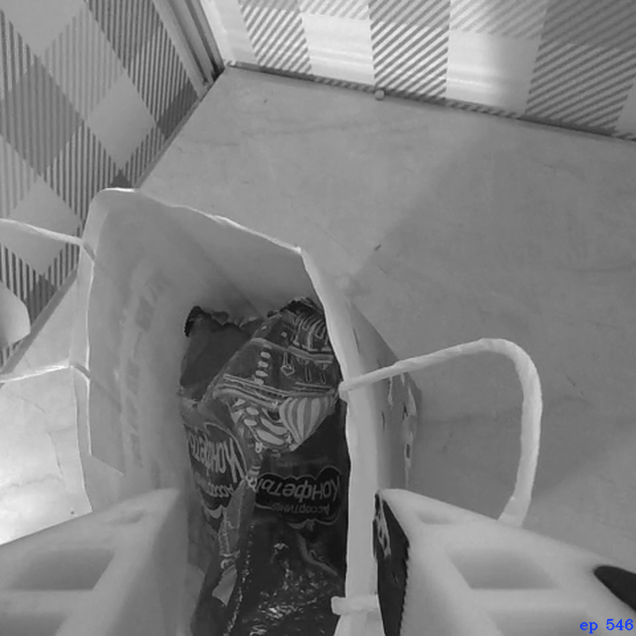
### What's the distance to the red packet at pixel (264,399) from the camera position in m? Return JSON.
{"value_m": 0.235}

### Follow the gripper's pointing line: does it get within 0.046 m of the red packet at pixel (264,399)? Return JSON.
{"value": false}

